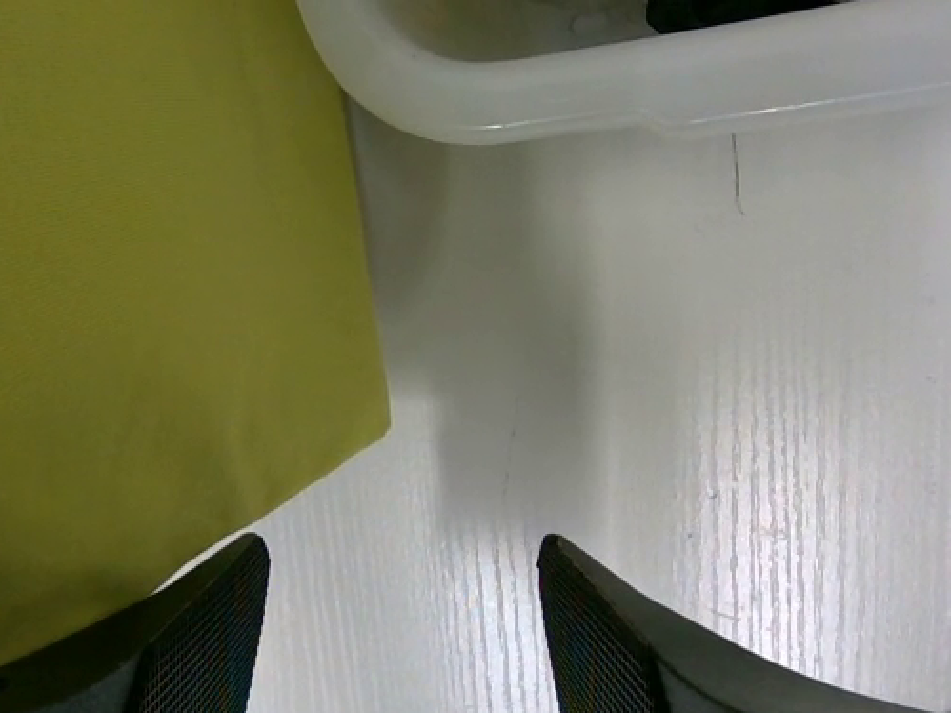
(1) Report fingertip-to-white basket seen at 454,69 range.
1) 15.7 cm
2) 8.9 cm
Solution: 2)
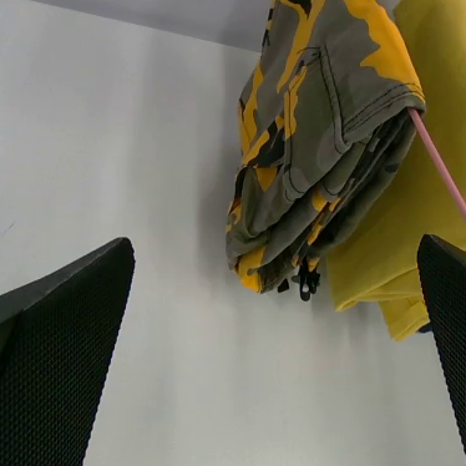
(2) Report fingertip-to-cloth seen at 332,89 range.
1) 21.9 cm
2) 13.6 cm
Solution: 1)
